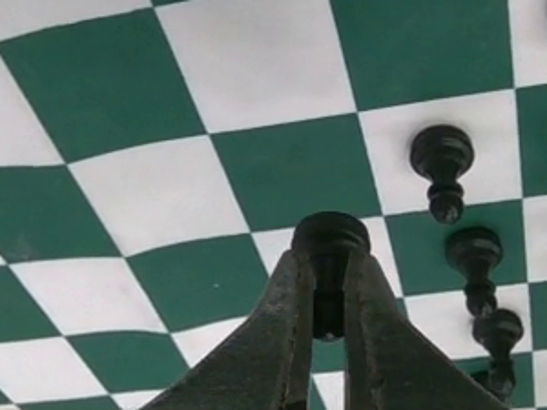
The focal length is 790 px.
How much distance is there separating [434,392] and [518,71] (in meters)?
0.111

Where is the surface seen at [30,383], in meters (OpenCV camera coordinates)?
(-0.084, 0.062, 0.285)

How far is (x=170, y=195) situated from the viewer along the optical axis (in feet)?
0.693

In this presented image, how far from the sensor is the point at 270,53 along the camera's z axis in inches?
6.91

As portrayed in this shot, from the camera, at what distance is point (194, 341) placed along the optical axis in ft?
0.850

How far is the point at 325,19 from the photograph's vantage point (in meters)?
0.168

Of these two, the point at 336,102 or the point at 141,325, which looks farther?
the point at 141,325

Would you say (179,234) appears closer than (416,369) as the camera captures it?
No

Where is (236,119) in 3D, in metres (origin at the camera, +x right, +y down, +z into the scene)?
(-0.009, -0.021, 0.190)

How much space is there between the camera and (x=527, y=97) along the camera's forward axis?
0.179 meters

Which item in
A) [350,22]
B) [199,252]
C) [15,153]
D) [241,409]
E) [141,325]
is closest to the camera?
[241,409]

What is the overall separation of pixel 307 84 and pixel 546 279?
99 mm

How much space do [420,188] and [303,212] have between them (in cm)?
3.2

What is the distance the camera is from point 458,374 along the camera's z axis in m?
0.088

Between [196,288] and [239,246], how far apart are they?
0.024 metres

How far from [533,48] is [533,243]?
6.7 cm

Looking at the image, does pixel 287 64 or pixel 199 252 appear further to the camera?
pixel 199 252

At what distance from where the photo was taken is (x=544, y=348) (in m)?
0.253

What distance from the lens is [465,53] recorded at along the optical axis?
0.172 meters

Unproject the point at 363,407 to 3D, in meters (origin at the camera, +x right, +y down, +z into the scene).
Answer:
(0.009, 0.020, 0.080)

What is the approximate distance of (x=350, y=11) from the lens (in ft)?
0.544

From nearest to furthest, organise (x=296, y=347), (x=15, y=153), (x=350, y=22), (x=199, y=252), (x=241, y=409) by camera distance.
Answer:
(x=241, y=409) < (x=296, y=347) < (x=350, y=22) < (x=15, y=153) < (x=199, y=252)
